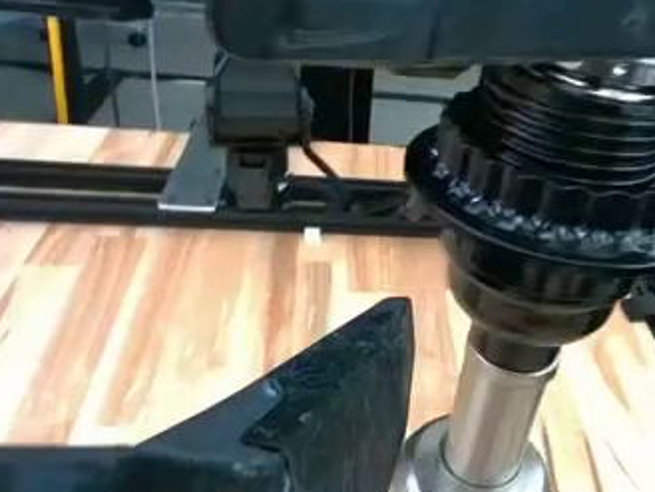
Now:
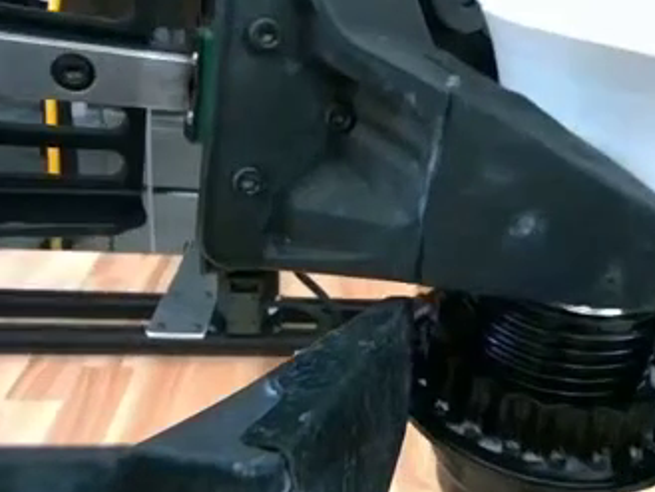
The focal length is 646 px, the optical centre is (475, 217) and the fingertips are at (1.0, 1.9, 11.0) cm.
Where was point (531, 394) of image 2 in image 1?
[546, 177]
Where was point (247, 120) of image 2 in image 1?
out of view
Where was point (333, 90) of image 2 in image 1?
out of view
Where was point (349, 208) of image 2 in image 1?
out of view
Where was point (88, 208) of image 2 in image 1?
out of view
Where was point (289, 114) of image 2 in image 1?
out of view
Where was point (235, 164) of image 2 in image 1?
out of view
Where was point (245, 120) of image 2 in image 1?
out of view
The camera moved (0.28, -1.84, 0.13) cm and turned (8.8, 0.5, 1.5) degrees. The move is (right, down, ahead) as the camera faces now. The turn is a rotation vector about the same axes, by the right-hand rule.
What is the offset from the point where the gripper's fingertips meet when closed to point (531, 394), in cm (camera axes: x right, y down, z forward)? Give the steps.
In image 1: (546, 177)
Lens distortion: small
Without the rotation = (546, 177) rotated by (-8.8, -0.5, -1.5) degrees = (541, 275)
Shift in y = 275 − 394 = -119 px
Pixels from centre = 275 − 217 = 58 px
Depth = (focal length × move down − pixels from centre × move ahead) / shift = (646 × (-1.84) − 58 × 0.13) / (-119) = (-1188.64 − 7.54) / (-119) = -1196.18 / (-119) = 10.1 cm
Right of the camera = (x − centre x) × depth / focal length = (531 − 475) × 10.1 / 646 = 0.9 cm
Down from the camera = (y − centre y) × depth / focal length = (394 − 217) × 10.1 / 646 = 2.8 cm
Offset = (right, down, depth) − fingertips = (0.9, 2.8, 10.1) − (1.0, 1.9, 11.0) = (-0.1, 0.9, -0.9) cm
If I closed now, would that point be between the fingertips? yes
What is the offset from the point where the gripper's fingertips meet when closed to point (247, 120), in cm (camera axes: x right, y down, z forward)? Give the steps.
In image 1: out of view, so can't triangulate
Depth ≈ 11.0 cm
Right of the camera = (x − centre x) × depth / focal length = (247 − 475) × 11.0 / 646 = -3.9 cm
Down from the camera = (y − centre y) × depth / focal length = (120 − 217) × 11.0 / 646 = -1.7 cm
Offset = (right, down, depth) − fingertips = (-3.9, -1.7, 11.0) − (1.0, 1.9, 11.0) = (-4.9, -3.6, 0.0) cm
If I closed now, would that point be between the fingertips? no
